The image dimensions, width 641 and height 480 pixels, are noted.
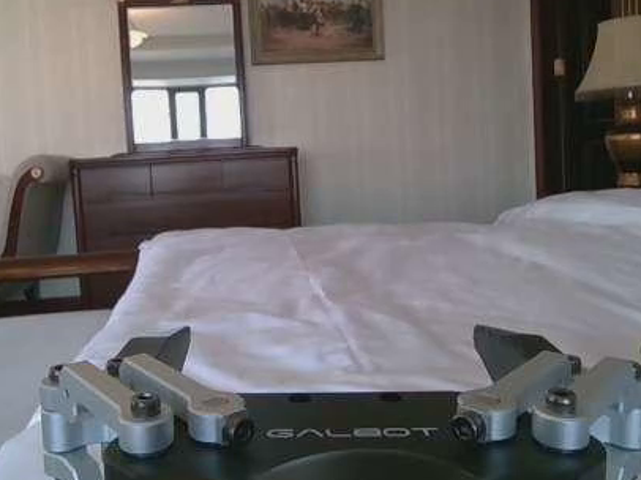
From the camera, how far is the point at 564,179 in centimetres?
381.7

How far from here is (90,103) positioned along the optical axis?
3.500m

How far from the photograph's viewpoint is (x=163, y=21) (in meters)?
3.469

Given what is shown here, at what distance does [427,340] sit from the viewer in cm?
65.2

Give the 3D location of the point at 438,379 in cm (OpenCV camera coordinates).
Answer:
(10.0, 11.8, 54.2)

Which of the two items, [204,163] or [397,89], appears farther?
[397,89]

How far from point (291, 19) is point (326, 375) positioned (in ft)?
11.063

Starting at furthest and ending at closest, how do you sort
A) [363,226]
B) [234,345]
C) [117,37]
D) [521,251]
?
1. [117,37]
2. [363,226]
3. [521,251]
4. [234,345]

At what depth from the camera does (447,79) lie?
150.06 inches

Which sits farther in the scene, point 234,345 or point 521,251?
point 521,251

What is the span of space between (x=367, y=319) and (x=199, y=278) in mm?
440

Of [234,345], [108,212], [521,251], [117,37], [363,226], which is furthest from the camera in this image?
[117,37]

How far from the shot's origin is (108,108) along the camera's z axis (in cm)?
351.9

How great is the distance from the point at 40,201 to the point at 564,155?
2.979m

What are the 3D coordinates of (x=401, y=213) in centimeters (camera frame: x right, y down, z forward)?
(50.0, -16.5, 386.2)

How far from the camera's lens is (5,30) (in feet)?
11.096

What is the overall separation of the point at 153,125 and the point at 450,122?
70.78 inches

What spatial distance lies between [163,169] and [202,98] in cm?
64.8

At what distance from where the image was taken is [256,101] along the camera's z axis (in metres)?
3.649

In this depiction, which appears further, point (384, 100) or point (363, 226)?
point (384, 100)

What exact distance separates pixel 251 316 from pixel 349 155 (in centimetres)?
308.4

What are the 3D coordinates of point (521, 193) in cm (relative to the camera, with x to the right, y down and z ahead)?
(127.1, -29.9, 396.2)

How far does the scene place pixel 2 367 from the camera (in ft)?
3.887
